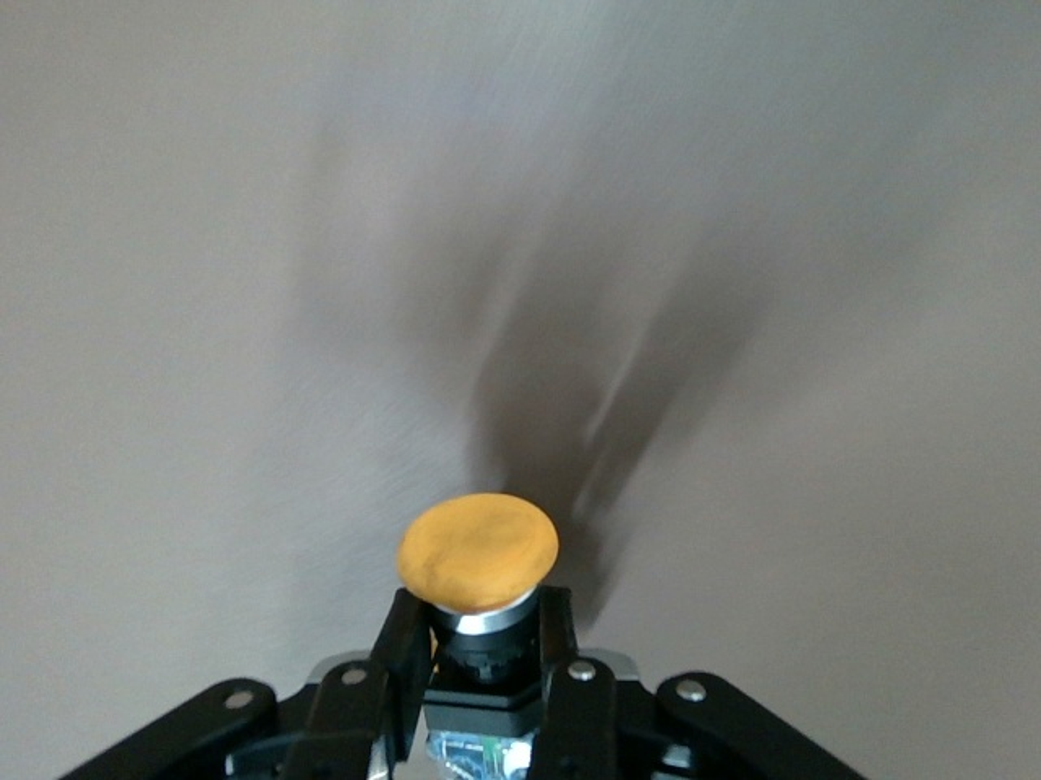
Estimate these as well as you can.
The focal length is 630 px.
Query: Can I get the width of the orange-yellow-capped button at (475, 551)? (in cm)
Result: 3.7 centimeters
